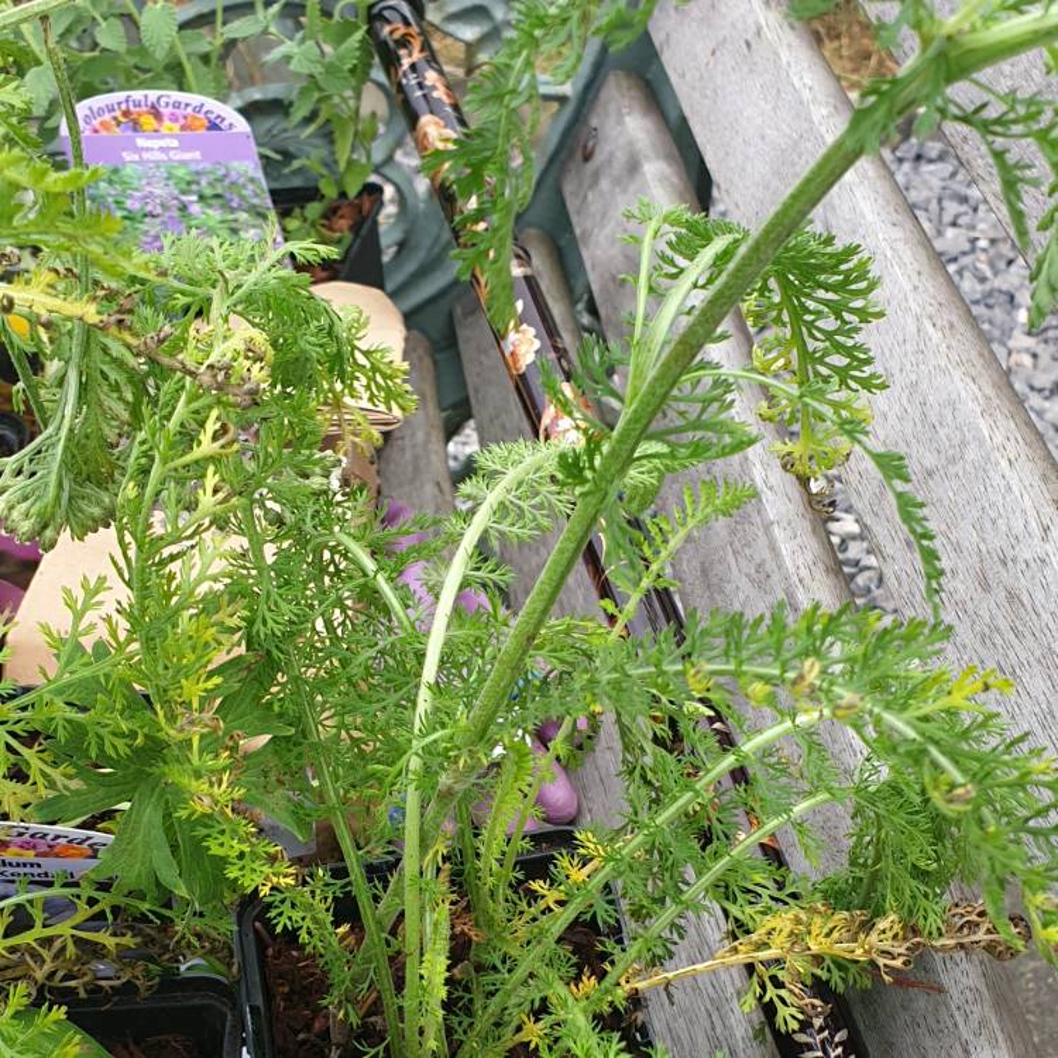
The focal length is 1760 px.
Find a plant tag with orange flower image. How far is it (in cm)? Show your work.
Position in the image: (175, 165)
Edge pixels: (79, 117), (277, 222)
Span in the image = √((277 - 79)² + (222 - 117)²) = 224 px
Real span ≈ 10.0 cm
Depth = focal length × real span / span in the image = 1760 × 10.0 / 224 = 78.6 cm
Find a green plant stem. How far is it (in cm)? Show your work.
Position in the image: (643, 418)
Edge pixels: (457, 785), (847, 130)
Span in the image = √((847 - 457)² + (785 - 130)²) = 762 px
Real span ≈ 20.3 cm
Depth = focal length × real span / span in the image = 1760 × 20.3 / 762 = 46.9 cm
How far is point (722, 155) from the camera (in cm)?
81.8
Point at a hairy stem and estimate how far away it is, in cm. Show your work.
Position in the image: (707, 883)
Edge pixels: (600, 985), (828, 790)
Span in the image = √((828 - 600)² + (985 - 790)²) = 300 px
Real span ≈ 9.5 cm
Depth = focal length × real span / span in the image = 1760 × 9.5 / 300 = 55.7 cm
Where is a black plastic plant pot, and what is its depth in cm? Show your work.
Position in the image: (360, 233)
Edge pixels: (305, 188), (384, 288)
Span in the image = √((384 - 305)² + (288 - 188)²) = 127 px
Real span ≈ 6.7 cm
Depth = focal length × real span / span in the image = 1760 × 6.7 / 127 = 92.9 cm
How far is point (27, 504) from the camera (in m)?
0.553
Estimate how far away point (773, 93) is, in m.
0.792
